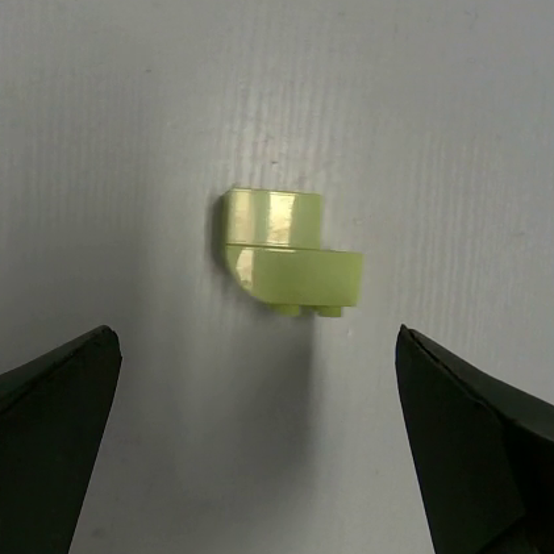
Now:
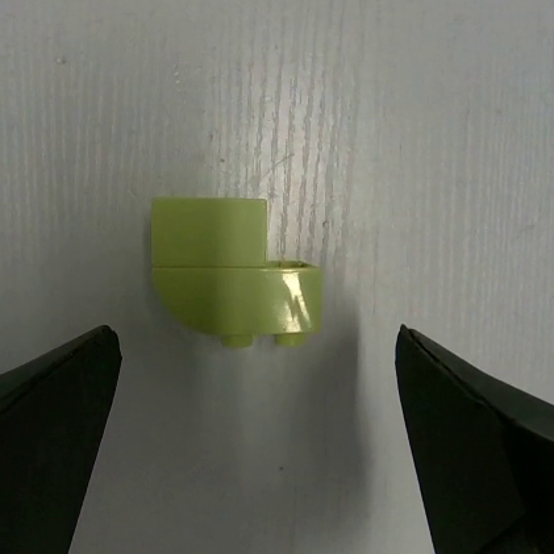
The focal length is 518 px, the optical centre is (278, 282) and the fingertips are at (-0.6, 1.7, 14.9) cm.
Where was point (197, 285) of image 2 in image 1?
[265, 262]
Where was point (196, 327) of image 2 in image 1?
[262, 297]
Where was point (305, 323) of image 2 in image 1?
[349, 298]
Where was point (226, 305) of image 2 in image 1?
[287, 280]
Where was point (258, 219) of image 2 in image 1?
[315, 210]
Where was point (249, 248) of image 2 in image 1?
[307, 233]
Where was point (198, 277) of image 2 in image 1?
[265, 255]
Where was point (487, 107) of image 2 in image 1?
[490, 133]
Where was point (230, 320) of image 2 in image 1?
[291, 292]
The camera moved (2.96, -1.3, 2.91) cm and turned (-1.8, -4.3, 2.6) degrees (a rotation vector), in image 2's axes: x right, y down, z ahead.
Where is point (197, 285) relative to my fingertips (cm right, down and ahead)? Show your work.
Match in image 1: (265, 262)
Lens distortion: small
Corrected for the turn = (265, 262) rotated by (1.8, 4.3, -2.6) degrees = (303, 245)
Parallax in x = 303 - 197 = 106 px
Pixels from centre = 303 - 278 = 25 px
Depth = (focal length × move right - pixels from centre × move ahead) / parallax = (518 × 2.96 - 25 × 2.91) / 106 = (1533.28 - 72.75) / 106 = 1460.53 / 106 = 13.8 cm
Right of the camera = (x - centre x) × depth / focal length = (197 - 278) × 13.8 / 518 = -2.2 cm
Down from the camera = (y - centre y) × depth / focal length = (285 - 282) × 13.8 / 518 = 0.1 cm
From the fingertips = (right, down, depth) - fingertips = (-2.2, 0.1, 13.8) - (-0.6, 1.7, 14.9) = (-1.6, -1.6, -1.1) cm
Would the fingertips close on that exact spot? no
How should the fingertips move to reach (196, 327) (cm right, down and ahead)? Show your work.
Match in image 1: (262, 297)
Lens distortion: small
Corrected for the turn = (262, 297) rotated by (1.8, 4.3, -2.6) degrees = (301, 281)
Parallax in x = 301 - 196 = 105 px
Pixels from centre = 301 - 278 = 23 px
Depth = (focal length × move right - pixels from centre × move ahead) / parallax = (518 × 2.96 - 23 × 2.91) / 105 = (1533.28 - 66.93) / 105 = 1466.35 / 105 = 14.0 cm
Right of the camera = (x - centre x) × depth / focal length = (196 - 278) × 14.0 / 518 = -2.2 cm
Down from the camera = (y - centre y) × depth / focal length = (327 - 282) × 14.0 / 518 = 1.2 cm
From the fingertips = (right, down, depth) - fingertips = (-2.2, 1.2, 14.0) - (-0.6, 1.7, 14.9) = (-1.6, -0.5, -0.9) cm
Would the fingertips close on that exact spot? maybe
